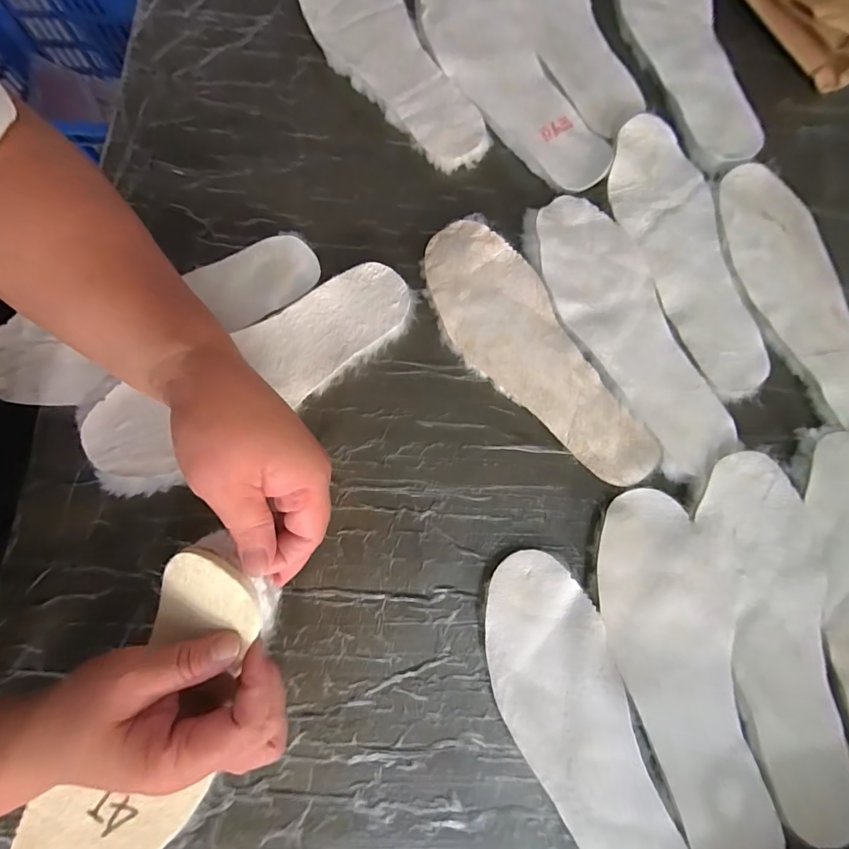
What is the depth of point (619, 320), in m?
0.363
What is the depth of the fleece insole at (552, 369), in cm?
35.7
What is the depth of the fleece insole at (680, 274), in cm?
38.3
